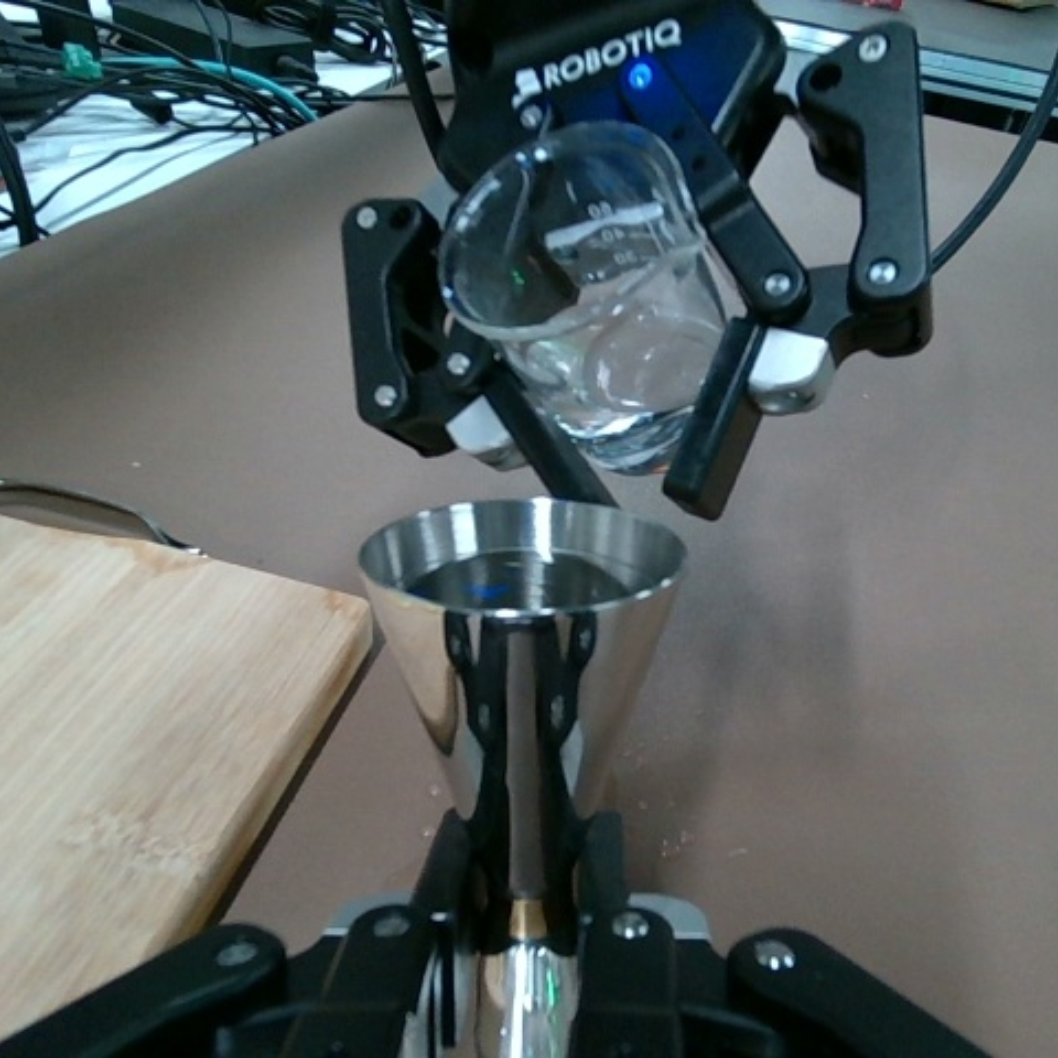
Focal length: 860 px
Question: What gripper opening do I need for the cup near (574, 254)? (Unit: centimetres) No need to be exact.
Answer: 6 cm

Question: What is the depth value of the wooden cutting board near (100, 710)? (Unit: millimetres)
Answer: 221 mm

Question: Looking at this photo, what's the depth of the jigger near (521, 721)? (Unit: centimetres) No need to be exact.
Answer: 11 cm

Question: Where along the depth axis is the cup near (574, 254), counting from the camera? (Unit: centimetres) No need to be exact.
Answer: 18 cm

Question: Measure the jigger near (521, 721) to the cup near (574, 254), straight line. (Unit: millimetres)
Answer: 108 mm

